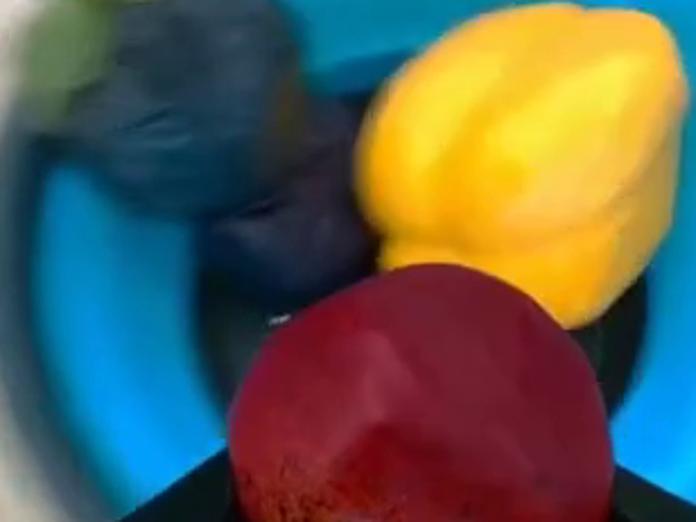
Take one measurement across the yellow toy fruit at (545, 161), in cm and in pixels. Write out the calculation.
Real size ≈ 7.5 cm
Edges: (359, 141), (678, 177)
Size in the image = √((678 - 359)² + (177 - 141)²) = 321 px
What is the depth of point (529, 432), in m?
0.077
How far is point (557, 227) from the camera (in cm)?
15.6
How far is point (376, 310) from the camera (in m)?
0.083
